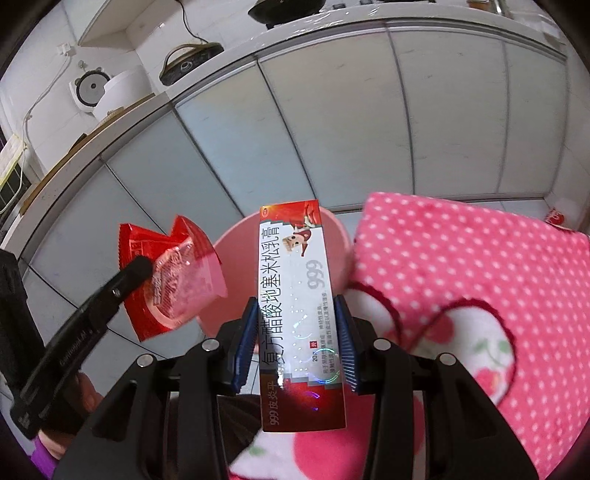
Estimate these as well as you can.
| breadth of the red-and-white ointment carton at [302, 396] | 36mm |
